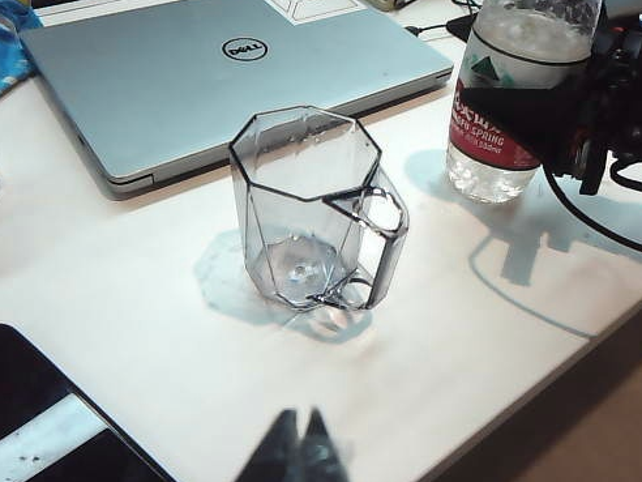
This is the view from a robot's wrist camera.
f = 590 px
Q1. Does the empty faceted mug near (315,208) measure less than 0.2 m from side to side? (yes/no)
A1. Yes

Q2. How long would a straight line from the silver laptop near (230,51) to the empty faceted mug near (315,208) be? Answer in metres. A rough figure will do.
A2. 0.29 m

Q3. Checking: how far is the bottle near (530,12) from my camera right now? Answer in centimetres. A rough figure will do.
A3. 34 cm

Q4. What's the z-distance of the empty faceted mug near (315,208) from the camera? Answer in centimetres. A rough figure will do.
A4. 29 cm

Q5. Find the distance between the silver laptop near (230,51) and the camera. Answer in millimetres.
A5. 533 mm

